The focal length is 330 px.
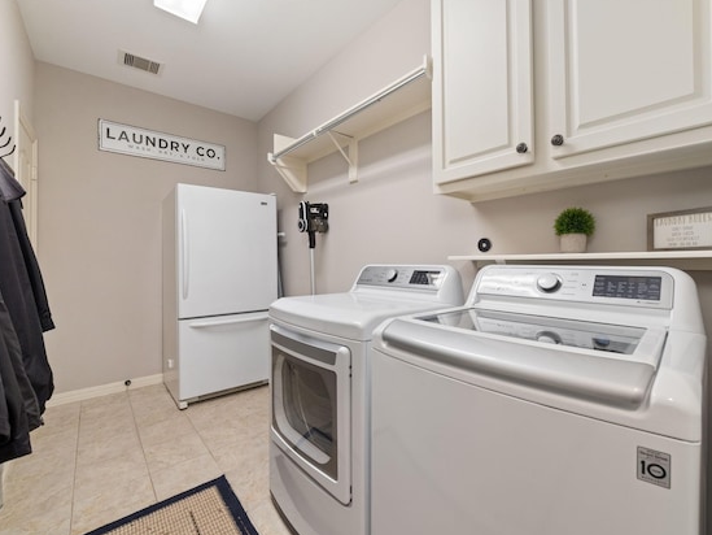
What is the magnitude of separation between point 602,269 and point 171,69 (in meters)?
3.31

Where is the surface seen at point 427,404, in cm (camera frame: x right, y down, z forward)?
(19, 36, 86)

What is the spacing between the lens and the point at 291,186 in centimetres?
293

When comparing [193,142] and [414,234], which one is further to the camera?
[193,142]

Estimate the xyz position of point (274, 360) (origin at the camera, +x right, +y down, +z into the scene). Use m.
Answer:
(-0.37, 0.42, 1.53)

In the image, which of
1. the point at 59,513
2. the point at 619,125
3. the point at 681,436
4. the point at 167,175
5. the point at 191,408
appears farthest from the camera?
the point at 167,175

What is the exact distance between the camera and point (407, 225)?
2.05 metres

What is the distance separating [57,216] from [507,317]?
3.42 m

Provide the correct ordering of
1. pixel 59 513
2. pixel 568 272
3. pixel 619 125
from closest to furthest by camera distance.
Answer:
pixel 619 125
pixel 568 272
pixel 59 513

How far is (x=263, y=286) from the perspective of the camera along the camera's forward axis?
298 cm

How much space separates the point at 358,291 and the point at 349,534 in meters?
1.10

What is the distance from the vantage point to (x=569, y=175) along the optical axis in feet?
4.05

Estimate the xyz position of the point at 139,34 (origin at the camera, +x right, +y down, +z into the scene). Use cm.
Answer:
(-151, -163, 236)

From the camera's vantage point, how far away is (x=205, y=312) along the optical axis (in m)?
2.69

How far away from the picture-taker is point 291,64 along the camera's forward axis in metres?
2.72

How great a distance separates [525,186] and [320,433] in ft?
4.30

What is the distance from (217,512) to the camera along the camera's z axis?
152 cm

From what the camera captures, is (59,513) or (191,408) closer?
(59,513)

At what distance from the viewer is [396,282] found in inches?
70.0

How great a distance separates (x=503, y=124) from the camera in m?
1.22

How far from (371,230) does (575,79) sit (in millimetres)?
1416

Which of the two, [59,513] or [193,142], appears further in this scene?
[193,142]

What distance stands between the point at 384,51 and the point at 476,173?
1.38m
